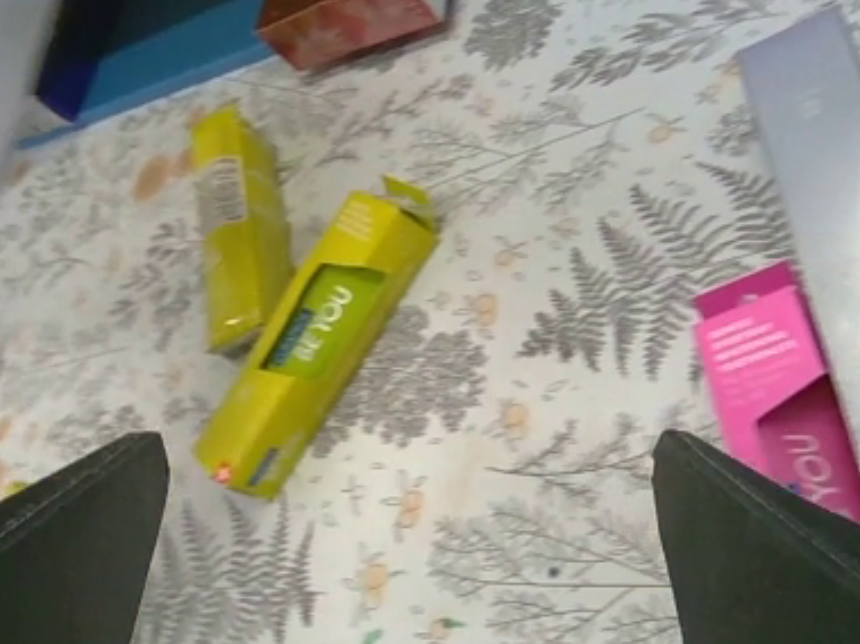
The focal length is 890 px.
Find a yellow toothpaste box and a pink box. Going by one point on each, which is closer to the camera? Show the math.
Yellow toothpaste box: at (239, 193), depth ≈ 50.6 cm
Pink box: at (779, 411), depth ≈ 28.4 cm
Compare the depths: 28.4 < 50.6
Closer to the camera: pink box
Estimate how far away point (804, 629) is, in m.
0.092
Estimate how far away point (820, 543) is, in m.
0.094
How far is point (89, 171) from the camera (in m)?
0.709
